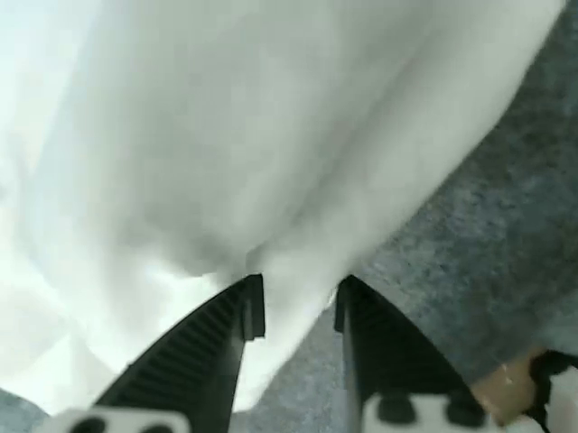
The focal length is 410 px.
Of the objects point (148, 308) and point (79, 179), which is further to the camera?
point (148, 308)

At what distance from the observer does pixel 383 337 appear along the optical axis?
0.111m

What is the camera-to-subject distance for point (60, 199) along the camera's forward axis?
0.138 m

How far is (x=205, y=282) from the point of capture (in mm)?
154

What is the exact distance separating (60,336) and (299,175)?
11.6 centimetres

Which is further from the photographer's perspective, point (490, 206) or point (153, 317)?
point (153, 317)

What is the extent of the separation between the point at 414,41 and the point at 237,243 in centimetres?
8.8

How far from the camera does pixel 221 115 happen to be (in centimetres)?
12.8

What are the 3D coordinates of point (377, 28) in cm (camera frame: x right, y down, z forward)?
(2.6, -5.5, 11.9)

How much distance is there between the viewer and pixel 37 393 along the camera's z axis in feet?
0.559

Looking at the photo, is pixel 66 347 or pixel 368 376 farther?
pixel 66 347

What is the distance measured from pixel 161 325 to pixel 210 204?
54mm

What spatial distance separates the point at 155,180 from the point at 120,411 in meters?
0.079

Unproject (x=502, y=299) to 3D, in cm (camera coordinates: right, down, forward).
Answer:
(7.9, 3.0, 15.1)

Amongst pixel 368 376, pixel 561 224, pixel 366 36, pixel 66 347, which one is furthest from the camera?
pixel 66 347

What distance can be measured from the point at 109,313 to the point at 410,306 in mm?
114

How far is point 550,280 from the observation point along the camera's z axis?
0.488ft

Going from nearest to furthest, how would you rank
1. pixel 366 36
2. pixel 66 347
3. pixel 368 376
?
pixel 368 376 → pixel 366 36 → pixel 66 347

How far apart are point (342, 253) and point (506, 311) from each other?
6.6 cm

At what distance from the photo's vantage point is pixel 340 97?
127mm

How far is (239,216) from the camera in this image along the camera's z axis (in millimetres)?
147

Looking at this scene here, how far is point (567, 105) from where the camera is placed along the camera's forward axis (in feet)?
0.411

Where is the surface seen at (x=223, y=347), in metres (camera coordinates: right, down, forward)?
(-0.017, 0.035, 0.110)
